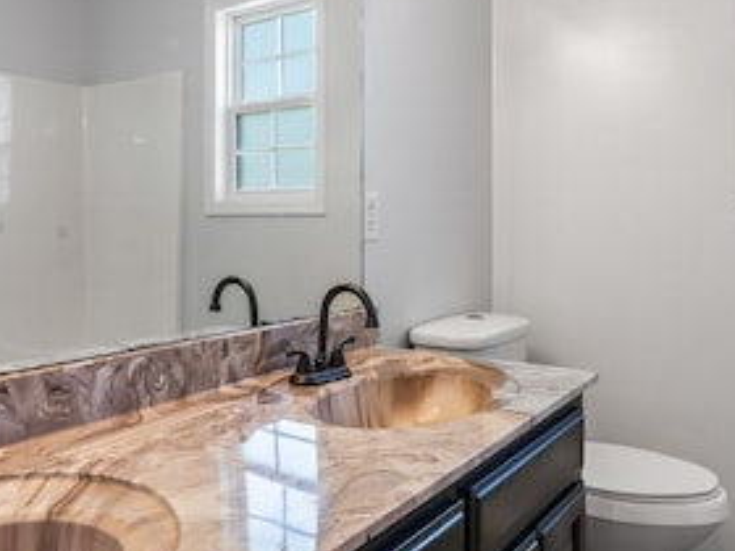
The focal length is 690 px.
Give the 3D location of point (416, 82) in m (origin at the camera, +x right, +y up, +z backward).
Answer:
(0.14, 0.59, -2.07)

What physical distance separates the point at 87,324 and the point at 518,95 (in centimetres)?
182

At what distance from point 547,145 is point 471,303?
0.63 metres

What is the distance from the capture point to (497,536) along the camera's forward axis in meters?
1.18

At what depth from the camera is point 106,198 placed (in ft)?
4.07

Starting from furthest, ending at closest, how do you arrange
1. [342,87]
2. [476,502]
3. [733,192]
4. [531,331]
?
[531,331]
[733,192]
[342,87]
[476,502]

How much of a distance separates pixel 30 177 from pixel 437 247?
137 centimetres

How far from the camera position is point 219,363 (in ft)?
4.82

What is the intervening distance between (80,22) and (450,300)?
4.88ft

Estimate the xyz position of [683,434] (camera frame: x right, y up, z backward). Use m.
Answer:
(1.02, -0.50, -2.32)

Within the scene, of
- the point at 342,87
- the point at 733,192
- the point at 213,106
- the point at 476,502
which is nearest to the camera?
the point at 476,502

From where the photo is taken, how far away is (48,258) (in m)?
1.17

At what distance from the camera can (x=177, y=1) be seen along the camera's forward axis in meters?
1.37

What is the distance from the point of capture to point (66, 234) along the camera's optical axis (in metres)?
1.18

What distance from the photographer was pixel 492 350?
2154 millimetres

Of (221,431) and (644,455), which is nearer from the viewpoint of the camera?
(221,431)

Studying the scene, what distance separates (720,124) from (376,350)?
1.30m

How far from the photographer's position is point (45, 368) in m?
1.12

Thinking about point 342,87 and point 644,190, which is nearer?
point 342,87

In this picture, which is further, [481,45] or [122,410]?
[481,45]

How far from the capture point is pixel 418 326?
2152mm

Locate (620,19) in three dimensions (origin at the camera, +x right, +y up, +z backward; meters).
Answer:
(0.85, 0.86, -2.29)

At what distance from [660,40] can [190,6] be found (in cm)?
157
